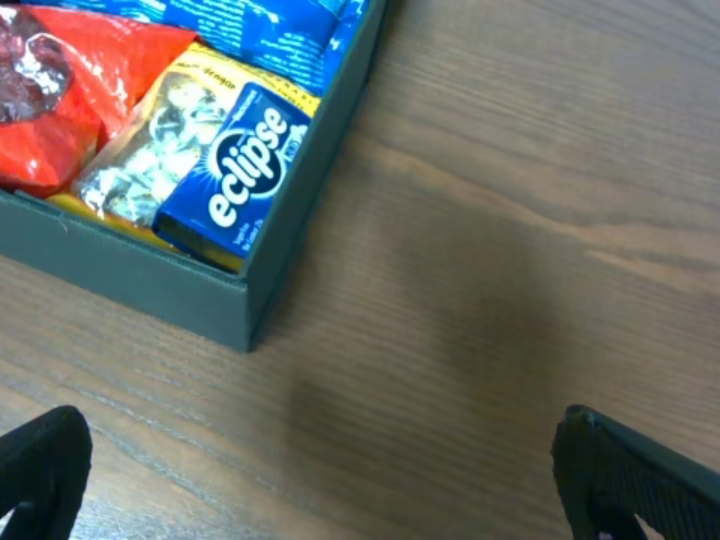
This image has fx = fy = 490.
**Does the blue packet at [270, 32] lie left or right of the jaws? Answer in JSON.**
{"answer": "left"}

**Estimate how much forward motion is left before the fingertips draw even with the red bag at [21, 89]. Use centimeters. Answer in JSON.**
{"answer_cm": 14.8}

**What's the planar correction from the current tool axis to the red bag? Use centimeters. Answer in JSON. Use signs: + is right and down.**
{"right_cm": -12.7, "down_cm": -5.5}

